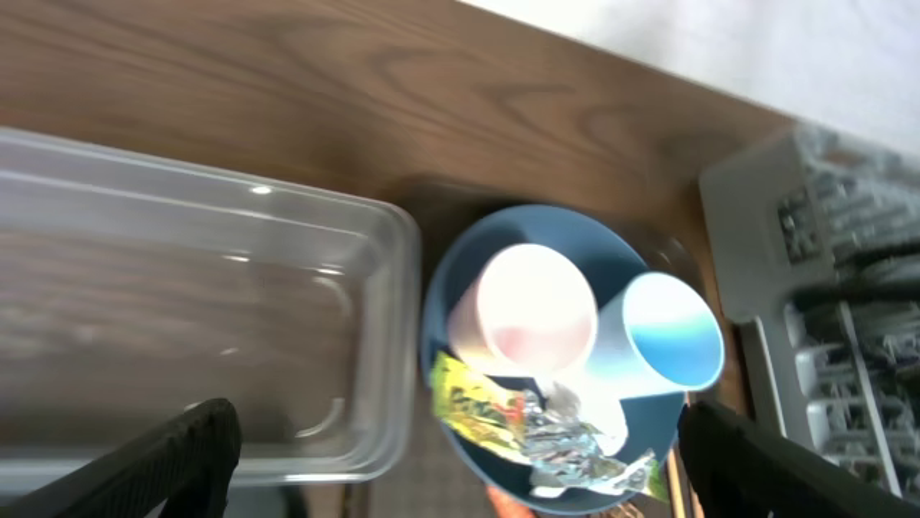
Is the light-blue cup @ (643,318) to the gripper's left or to its right? right
Robot self-check: advance 0.1 metres in gripper direction; still short of the pink cup @ (522,323)? Yes or no? Yes.
What's the forward offset of the light-blue cup @ (643,318) from the fingertips along the tool axis, in metres? Number only. 0.202
Relative to my fingertips, how far to the side is the pink cup @ (522,323), in metres? right 0.034
